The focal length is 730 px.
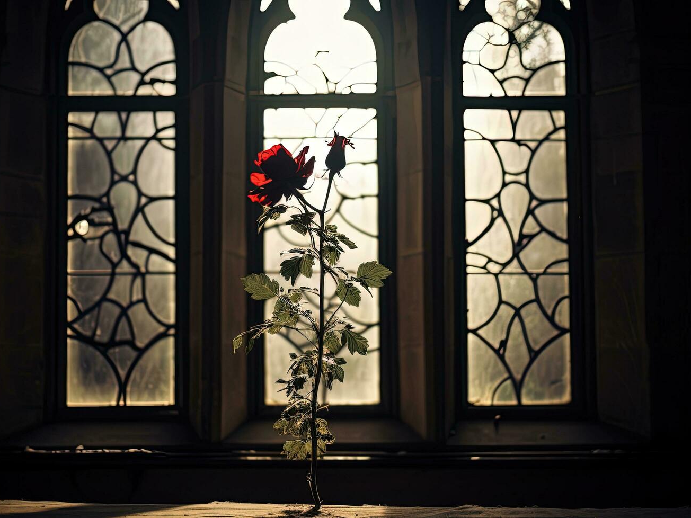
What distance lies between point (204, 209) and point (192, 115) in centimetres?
46

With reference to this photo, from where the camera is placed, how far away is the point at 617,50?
2.97 metres

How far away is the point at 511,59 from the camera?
316 cm

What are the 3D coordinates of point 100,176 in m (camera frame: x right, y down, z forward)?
(-1.04, -0.35, 3.09)

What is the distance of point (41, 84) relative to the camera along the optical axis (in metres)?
3.02

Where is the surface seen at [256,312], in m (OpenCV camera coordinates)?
(-0.37, 0.22, 3.00)

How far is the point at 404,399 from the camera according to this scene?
2946 millimetres

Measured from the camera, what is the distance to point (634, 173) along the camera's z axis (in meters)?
2.88

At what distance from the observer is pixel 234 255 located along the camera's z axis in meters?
2.88

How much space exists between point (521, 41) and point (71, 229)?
6.82 feet

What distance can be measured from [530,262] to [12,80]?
2241 mm

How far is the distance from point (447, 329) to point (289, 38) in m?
1.40

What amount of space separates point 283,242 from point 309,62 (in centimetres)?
78

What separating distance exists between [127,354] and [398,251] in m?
1.21

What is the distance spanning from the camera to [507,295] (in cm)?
308

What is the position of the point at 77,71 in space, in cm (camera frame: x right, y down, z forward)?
(-116, -81, 313)

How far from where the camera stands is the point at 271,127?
3.09 metres

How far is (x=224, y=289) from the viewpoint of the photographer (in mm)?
2793
